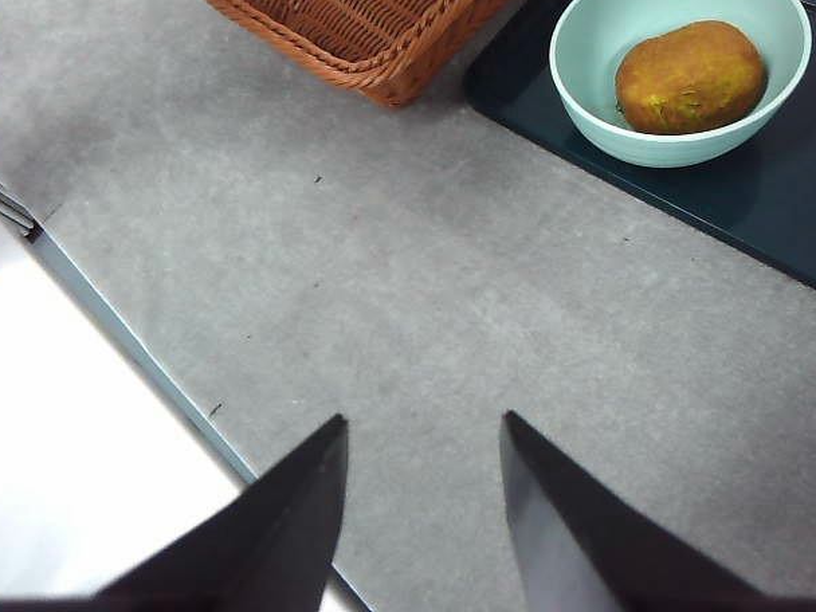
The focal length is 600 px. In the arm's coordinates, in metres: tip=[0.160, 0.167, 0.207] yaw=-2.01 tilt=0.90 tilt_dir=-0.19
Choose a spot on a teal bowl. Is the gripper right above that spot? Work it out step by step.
Teal bowl: at (632, 4)
Where the gripper would land: (539, 534)
Offset right in the image ≈ 0.081 m
Offset up in the image ≈ 0.268 m
Image right, in the arm's axes = (cos(yaw), sin(yaw)) = (cos(-2.01), sin(-2.01)) = (-0.425, -0.905)
Image up, in the arm's axes = (-sin(yaw), cos(yaw)) = (0.905, -0.425)
Move = offset right × image right + offset up × image up = 0.081 × (-0.425, -0.905) + 0.268 × (0.905, -0.425) = (0.208, -0.187) m
New position = tip + move = (0.160, 0.167) + (0.208, -0.187) = (0.368, -0.020) m
Length of the move = √(0.208² + (-0.187)²) = 0.280 m
Lined up (within 0.02 m)? 0.280 ≥ 0.02, so no
